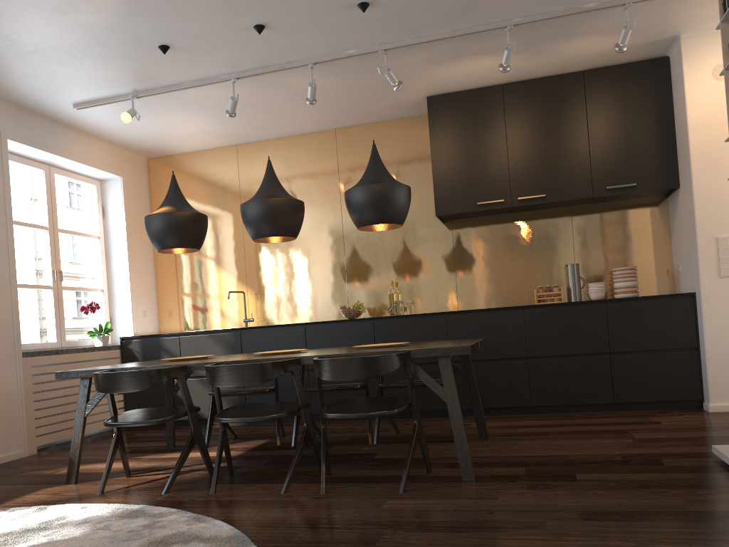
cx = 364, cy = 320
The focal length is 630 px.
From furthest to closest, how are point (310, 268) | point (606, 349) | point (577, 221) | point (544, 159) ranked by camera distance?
point (310, 268), point (577, 221), point (544, 159), point (606, 349)

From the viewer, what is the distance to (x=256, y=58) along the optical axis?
178 inches

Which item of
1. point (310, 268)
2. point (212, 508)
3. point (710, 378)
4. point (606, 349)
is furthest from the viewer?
point (310, 268)

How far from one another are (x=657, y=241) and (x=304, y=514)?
419 cm

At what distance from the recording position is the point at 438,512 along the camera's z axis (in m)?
2.68

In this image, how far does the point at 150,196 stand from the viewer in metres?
6.77

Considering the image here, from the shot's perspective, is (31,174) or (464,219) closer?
(464,219)

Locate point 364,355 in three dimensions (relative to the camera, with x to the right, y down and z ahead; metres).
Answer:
(0.00, 0.18, 3.31)

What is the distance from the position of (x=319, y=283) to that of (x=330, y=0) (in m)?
2.95

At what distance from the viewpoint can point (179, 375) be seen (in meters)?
3.52

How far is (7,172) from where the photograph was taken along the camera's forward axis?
194 inches

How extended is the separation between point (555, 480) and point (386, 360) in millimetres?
1004

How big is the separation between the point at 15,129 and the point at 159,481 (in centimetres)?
324

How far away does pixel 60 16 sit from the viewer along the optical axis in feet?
12.3

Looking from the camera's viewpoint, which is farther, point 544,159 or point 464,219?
point 464,219

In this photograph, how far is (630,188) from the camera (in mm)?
5087

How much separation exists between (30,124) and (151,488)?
3452 mm

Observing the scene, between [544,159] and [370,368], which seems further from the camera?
[544,159]

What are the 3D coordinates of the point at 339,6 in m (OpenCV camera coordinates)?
(-0.15, -1.93, 3.88)

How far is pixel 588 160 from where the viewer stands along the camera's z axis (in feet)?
17.0

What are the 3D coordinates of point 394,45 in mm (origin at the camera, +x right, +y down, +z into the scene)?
(207, -1934, 4419)

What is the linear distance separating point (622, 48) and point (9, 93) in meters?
4.47

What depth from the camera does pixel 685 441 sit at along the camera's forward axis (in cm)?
371
